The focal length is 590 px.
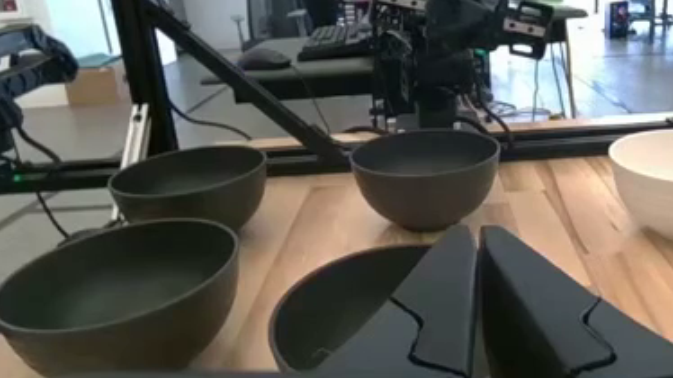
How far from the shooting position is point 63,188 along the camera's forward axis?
0.852 meters

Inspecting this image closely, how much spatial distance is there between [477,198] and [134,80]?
1.516 feet

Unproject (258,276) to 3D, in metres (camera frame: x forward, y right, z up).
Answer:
(0.545, -0.067, -0.077)

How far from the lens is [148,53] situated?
750mm

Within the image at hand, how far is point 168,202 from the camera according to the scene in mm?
554

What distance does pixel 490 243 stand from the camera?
94 mm

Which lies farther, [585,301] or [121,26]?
[121,26]

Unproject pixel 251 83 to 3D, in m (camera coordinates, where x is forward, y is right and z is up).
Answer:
(0.779, -0.108, 0.138)

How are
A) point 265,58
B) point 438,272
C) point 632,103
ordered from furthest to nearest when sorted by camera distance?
1. point 632,103
2. point 265,58
3. point 438,272

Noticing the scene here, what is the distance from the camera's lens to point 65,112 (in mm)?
5118

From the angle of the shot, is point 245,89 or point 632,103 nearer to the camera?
point 245,89

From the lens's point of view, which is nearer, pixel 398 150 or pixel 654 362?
pixel 654 362

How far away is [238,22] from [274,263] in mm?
4990

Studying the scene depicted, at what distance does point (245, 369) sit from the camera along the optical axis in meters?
0.425

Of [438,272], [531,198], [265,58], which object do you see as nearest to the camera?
[438,272]

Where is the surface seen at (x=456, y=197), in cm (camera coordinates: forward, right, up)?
(53.6, 11.2, -0.8)

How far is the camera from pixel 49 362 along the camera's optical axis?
1.196 ft

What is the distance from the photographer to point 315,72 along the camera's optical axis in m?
1.200

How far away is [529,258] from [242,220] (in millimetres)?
528

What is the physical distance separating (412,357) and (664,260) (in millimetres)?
491

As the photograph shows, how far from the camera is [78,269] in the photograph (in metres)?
0.482

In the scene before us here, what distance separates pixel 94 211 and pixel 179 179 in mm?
218

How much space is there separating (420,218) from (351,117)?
0.701m
